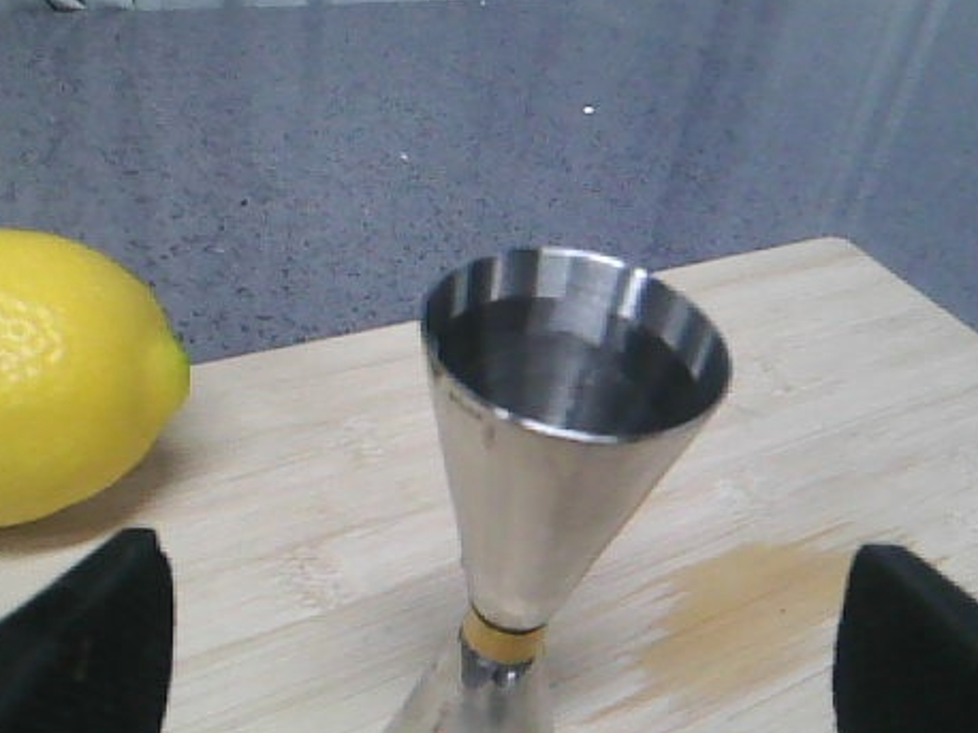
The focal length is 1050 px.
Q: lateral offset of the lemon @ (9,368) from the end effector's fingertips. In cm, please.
Left 10.2 cm.

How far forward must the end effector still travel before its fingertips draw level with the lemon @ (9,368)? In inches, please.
~4.1 in.

